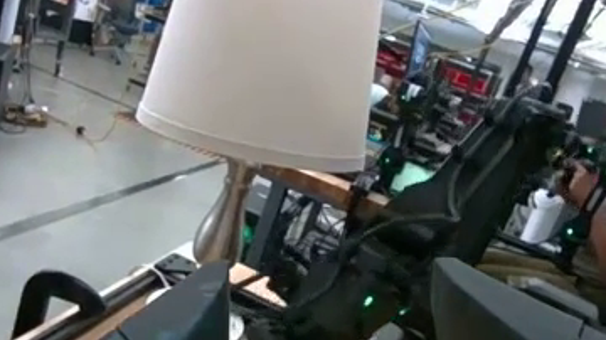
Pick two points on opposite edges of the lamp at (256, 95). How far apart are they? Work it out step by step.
Actual size ≈ 22.7 cm
Endpoints: (147, 84), (367, 108)
Size in the image = √((367 - 147)² + (108 - 84)²) = 221 px
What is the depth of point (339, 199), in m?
1.756
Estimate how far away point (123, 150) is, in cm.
414.3
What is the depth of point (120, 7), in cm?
539.3
